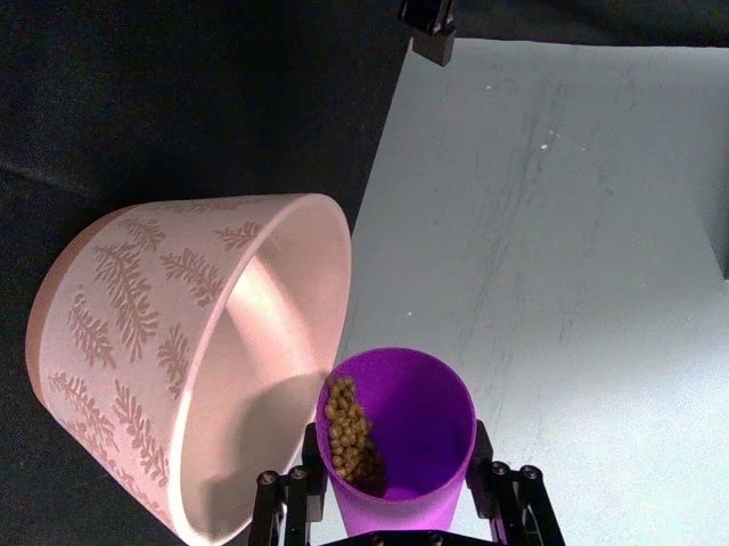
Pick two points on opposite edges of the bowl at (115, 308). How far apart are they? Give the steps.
Actual size ~ 10.7 cm
Edge pixels: (100, 463), (297, 194)
Size in pixels = sqrt((297 - 100)**2 + (463 - 194)**2) = 333 px
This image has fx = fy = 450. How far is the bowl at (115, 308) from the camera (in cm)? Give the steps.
Depth = focal length * actual size / size in pixels = 450 * 10.7 / 333 = 14.5 cm
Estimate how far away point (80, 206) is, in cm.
15.8
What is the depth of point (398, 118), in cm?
79.1
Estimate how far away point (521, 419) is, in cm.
68.4
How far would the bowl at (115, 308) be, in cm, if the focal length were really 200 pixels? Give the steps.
Depth = focal length * actual size / size in pixels = 200 * 10.7 / 333 = 6.4 cm
